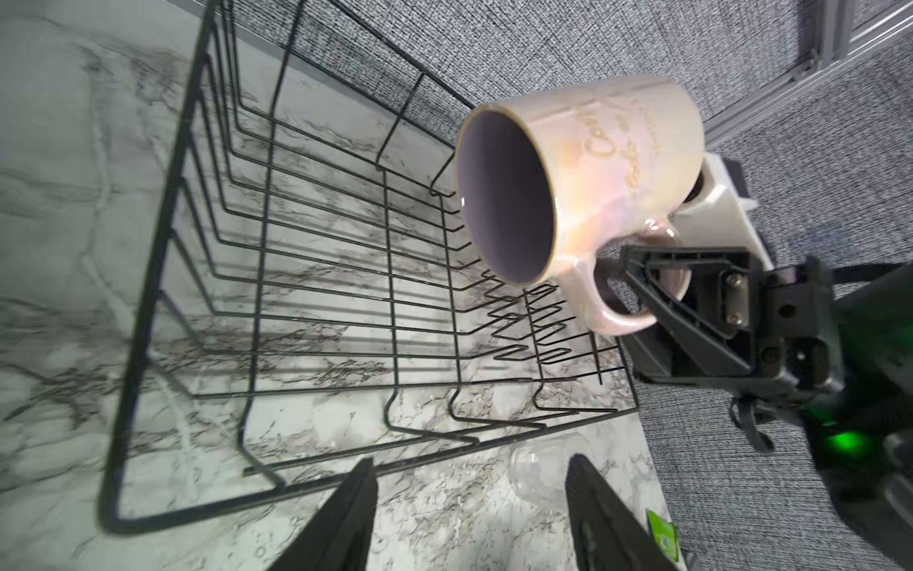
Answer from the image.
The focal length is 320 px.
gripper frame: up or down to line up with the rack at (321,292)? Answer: To aim directly at the rack at (321,292), the end effector must shift, in its own frame, down.
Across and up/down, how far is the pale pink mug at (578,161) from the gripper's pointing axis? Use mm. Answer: It's 45 mm right and 74 mm up in the gripper's frame.
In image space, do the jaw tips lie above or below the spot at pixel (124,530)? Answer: In the picture, the jaw tips are above the spot at pixel (124,530).
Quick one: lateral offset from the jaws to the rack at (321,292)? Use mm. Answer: Roughly 128 mm left.
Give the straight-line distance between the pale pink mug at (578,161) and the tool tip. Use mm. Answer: It's 114 mm.
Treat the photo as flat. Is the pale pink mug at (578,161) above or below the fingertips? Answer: The pale pink mug at (578,161) appears above the fingertips in the photo.
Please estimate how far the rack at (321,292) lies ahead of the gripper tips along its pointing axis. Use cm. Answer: Around 19 cm to go.
